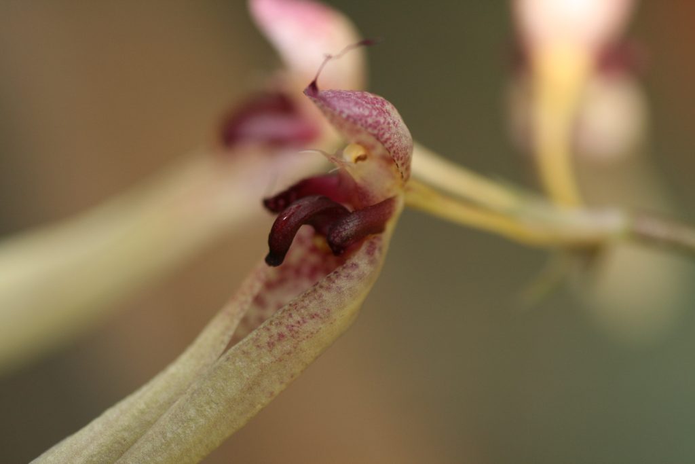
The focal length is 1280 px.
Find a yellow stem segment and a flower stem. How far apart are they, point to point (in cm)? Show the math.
Yellow stem segment: at (522, 223), depth ~ 8.6 cm
Flower stem: at (557, 117), depth ~ 11.3 cm
Offset across the image ~ 1.2 cm
Depth offset = 11.3 - 8.6 = 2.7 cm
Straight-line distance = sqrt(offset across the image**2 + depth offset**2) = sqrt(1.2**2 + 2.7**2) = 3.0 cm
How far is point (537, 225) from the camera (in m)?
0.087
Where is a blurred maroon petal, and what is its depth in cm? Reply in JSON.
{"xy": [268, 123], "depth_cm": 10.4}
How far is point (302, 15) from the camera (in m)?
0.099
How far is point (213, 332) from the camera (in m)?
0.070
